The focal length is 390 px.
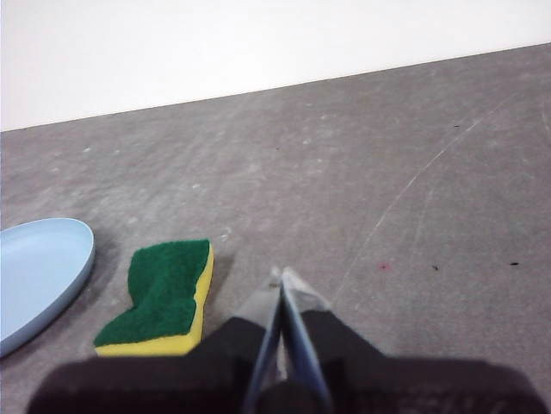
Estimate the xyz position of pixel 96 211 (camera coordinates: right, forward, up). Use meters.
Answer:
(-0.232, 0.488, -0.007)

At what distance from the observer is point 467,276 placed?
281mm

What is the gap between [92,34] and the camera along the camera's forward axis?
2.531ft

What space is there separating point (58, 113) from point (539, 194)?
0.932 m

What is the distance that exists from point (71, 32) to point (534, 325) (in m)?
0.888

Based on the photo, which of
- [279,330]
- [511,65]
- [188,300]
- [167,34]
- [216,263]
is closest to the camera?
[279,330]

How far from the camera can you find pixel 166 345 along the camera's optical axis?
0.865ft

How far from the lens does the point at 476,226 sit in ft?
1.055

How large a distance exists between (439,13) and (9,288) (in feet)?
2.395

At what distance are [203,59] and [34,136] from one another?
1.363 feet

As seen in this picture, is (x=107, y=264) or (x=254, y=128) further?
(x=254, y=128)

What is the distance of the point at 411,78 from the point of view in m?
0.656

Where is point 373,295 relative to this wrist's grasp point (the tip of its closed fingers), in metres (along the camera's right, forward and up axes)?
(0.066, 0.150, -0.040)

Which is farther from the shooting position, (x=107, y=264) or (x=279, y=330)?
(x=107, y=264)

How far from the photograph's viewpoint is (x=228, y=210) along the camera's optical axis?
1.396 ft

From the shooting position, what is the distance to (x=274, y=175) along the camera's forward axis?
47.1cm

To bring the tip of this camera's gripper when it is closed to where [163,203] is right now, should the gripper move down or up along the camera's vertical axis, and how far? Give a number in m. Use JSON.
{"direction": "up", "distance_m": 0.028}

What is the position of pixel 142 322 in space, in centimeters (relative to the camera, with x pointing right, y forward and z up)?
(-9.5, 26.4, -7.9)

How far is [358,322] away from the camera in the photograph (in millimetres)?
268

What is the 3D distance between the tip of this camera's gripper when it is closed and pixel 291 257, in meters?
0.205

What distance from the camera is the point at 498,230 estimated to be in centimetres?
31.2

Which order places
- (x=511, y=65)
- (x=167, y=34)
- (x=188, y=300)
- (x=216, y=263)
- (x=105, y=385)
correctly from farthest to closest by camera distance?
(x=167, y=34), (x=511, y=65), (x=216, y=263), (x=188, y=300), (x=105, y=385)

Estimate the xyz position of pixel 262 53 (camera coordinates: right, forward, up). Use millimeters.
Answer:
(-39, 748, 292)

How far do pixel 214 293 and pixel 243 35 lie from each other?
57.0cm

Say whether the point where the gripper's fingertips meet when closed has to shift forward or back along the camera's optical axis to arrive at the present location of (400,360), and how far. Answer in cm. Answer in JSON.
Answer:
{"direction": "back", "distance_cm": 7.6}

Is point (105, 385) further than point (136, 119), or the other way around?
point (136, 119)

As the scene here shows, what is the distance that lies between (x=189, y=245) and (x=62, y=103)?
0.730 meters
